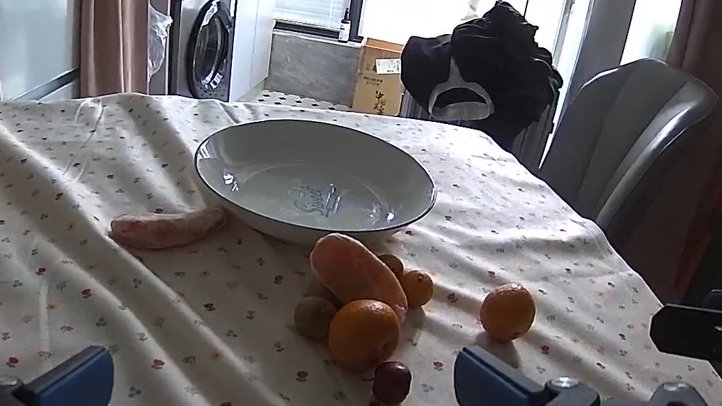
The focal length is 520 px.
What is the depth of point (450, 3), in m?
2.538
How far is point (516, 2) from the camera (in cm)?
240.6
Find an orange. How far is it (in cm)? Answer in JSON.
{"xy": [363, 333], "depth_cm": 28.2}
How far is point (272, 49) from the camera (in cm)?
289.1
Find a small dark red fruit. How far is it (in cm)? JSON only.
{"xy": [390, 377], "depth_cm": 27.3}
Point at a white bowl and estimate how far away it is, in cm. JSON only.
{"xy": [298, 182], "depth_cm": 47.8}
